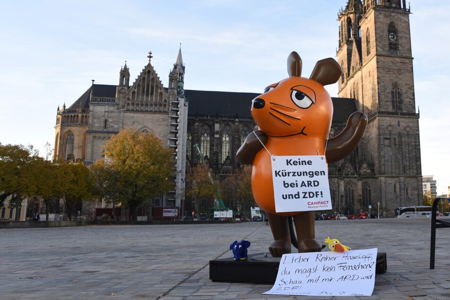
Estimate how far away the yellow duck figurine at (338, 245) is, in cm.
439.8
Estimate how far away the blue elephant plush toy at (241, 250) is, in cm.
473.4
